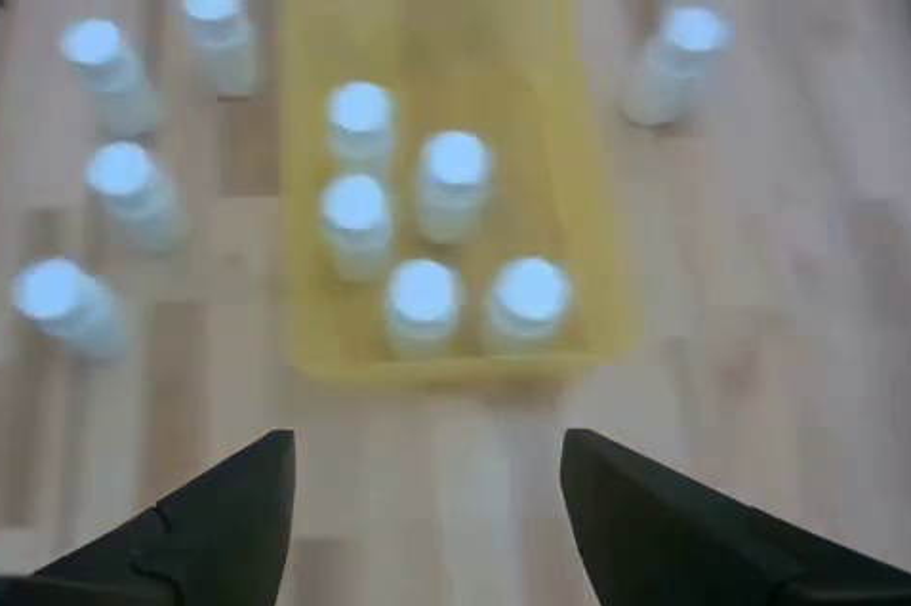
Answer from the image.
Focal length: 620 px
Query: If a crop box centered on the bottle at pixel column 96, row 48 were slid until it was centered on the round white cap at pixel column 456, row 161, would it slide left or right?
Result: right
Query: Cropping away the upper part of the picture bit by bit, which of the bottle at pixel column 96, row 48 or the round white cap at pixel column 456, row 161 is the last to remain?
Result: the round white cap
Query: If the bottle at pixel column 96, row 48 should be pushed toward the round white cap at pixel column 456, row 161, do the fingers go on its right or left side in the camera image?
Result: left
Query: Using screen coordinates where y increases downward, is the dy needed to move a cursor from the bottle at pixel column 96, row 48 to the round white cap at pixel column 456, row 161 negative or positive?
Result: positive
